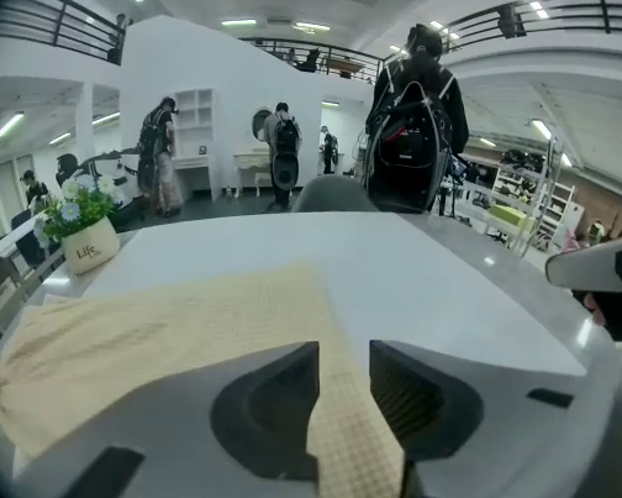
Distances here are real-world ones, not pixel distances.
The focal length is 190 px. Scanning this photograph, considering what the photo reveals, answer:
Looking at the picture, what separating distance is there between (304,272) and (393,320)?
148 mm

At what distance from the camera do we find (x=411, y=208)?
0.652 metres

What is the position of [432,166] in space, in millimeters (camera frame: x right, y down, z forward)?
(429, -305, 550)

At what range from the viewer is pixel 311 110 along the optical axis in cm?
309.7

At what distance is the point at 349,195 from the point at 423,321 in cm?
64.2

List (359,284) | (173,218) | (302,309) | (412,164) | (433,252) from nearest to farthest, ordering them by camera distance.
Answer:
1. (302,309)
2. (359,284)
3. (433,252)
4. (412,164)
5. (173,218)

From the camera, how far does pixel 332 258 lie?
0.322 metres

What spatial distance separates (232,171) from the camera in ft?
10.830

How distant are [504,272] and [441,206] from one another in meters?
1.516

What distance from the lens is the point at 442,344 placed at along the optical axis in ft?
0.550

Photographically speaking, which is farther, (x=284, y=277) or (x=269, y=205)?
(x=269, y=205)

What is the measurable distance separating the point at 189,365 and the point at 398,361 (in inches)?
7.61

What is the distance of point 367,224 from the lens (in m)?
0.458

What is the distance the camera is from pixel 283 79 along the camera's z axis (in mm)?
2729

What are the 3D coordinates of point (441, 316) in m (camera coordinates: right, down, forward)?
(0.170, 0.092, 0.201)

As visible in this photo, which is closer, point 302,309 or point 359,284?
point 302,309

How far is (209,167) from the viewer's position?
9.491 ft

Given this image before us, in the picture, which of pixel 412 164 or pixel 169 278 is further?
pixel 412 164

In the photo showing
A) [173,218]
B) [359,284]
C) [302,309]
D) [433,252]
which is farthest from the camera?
[173,218]

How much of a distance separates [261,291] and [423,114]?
2.400ft

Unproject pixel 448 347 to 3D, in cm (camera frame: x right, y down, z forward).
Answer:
(15.3, 11.5, 16.2)

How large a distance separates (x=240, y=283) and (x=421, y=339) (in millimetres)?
248

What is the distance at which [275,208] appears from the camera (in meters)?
2.802
